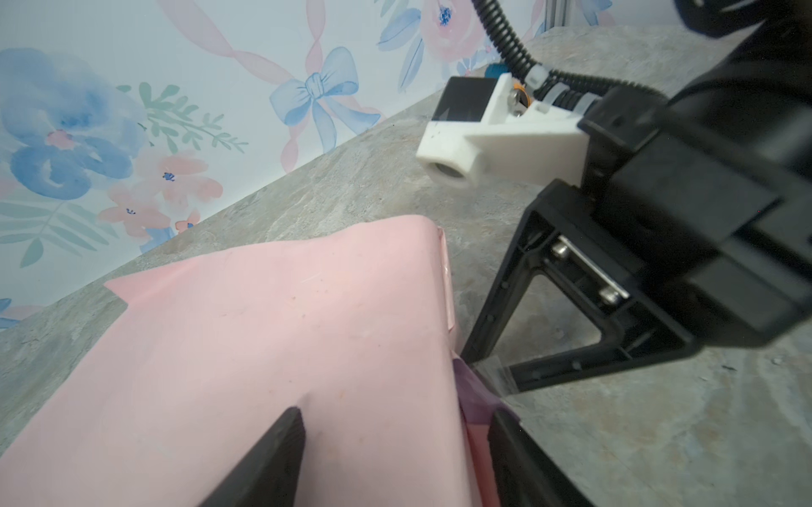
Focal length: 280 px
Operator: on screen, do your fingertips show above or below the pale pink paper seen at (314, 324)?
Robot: Below.
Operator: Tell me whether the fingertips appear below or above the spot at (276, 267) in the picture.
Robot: Below.
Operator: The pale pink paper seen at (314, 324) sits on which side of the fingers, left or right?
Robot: Left.
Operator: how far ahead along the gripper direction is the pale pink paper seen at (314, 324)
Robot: About 1.5 inches.
